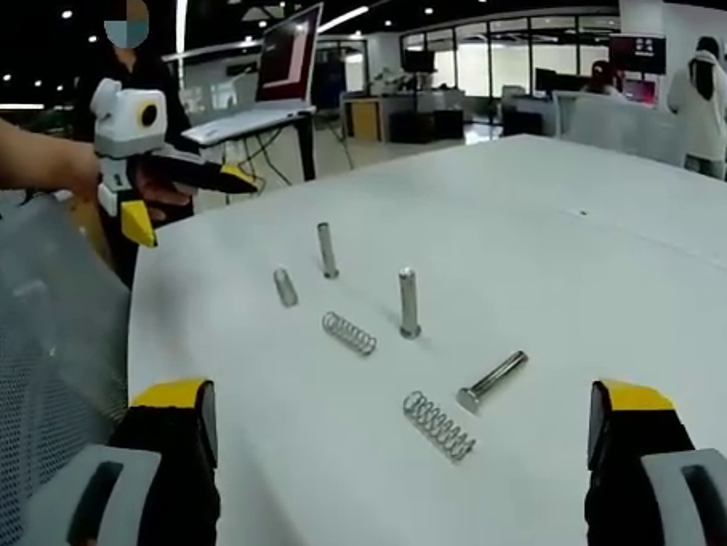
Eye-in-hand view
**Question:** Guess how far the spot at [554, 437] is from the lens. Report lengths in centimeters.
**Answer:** 16.1 centimeters

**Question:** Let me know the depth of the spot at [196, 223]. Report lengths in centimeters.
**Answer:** 57.6 centimeters

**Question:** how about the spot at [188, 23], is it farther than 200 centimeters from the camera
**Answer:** Yep

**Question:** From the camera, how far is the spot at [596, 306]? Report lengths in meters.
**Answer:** 0.252 meters

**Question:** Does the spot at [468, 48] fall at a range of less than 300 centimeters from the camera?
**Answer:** Nope

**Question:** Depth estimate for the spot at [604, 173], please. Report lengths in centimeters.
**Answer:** 60.5 centimeters

